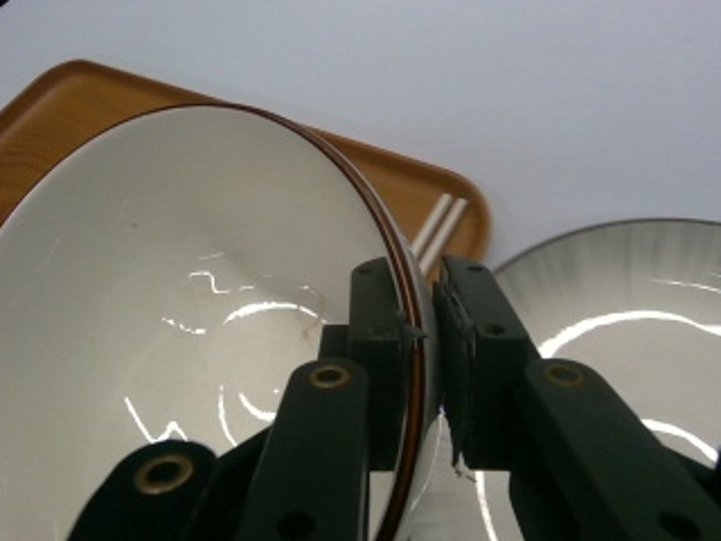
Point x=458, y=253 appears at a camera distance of 23 cm.
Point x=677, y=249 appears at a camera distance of 18 cm.
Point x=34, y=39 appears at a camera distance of 45 cm.
